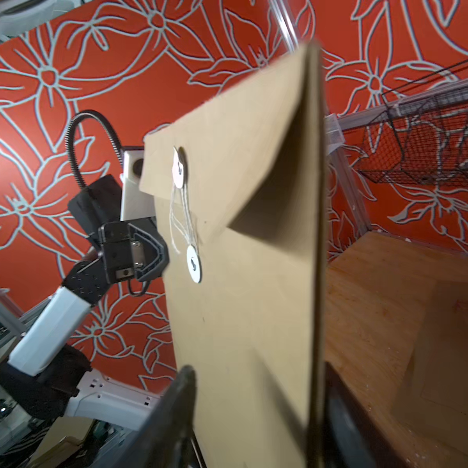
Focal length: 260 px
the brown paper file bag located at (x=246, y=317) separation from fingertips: 2 centimetres
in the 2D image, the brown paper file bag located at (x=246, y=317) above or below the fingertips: above
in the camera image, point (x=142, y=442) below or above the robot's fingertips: below
